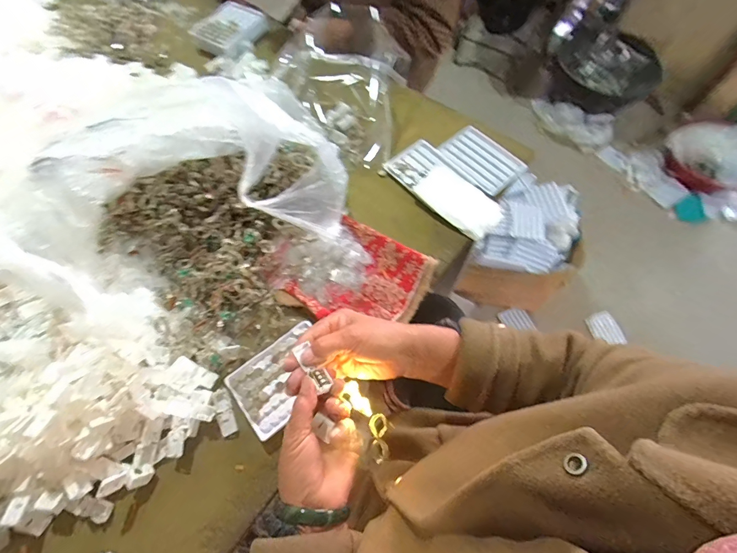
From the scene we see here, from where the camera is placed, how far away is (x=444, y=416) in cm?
50.2

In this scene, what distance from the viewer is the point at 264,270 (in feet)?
1.73

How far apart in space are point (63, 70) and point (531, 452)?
92.4 cm

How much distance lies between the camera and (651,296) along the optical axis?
1220mm

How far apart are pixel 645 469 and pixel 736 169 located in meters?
1.63

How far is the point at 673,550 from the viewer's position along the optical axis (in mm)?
150

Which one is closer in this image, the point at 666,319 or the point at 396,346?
the point at 396,346

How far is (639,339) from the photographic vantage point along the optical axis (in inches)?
48.51

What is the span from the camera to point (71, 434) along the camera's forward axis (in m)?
0.39

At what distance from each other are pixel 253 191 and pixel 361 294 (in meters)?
0.23

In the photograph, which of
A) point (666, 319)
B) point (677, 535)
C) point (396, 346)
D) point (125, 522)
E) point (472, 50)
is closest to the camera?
point (677, 535)

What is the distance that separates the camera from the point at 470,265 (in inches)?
39.31

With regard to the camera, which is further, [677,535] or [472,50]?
[472,50]

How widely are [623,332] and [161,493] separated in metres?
1.32

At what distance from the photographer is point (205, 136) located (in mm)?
487

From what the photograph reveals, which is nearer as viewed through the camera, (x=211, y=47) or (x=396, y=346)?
(x=396, y=346)

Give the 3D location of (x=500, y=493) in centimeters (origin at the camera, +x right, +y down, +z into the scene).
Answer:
(7.5, 12.4, 20.8)

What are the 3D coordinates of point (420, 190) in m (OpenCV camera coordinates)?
(0.084, -0.140, 0.593)

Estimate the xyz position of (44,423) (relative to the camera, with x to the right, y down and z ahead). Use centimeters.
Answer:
(-33.0, 15.0, 37.3)

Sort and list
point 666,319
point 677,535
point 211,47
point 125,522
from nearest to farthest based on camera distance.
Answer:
1. point 677,535
2. point 125,522
3. point 211,47
4. point 666,319

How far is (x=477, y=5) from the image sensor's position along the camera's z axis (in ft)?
5.02

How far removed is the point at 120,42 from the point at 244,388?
76.3cm

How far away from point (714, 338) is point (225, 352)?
1614 mm
